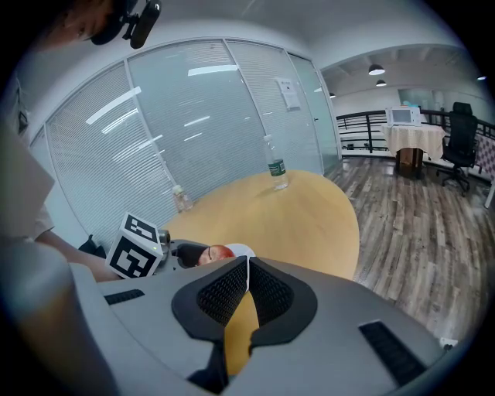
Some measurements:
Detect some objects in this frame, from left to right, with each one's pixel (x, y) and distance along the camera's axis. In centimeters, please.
- clear plastic bottle: [183, 203]; 74.5 cm
- red apple: [213, 253]; 20.6 cm
- white plate: [237, 249]; 28.5 cm
- clear plastic bottle: [274, 162]; 44.5 cm

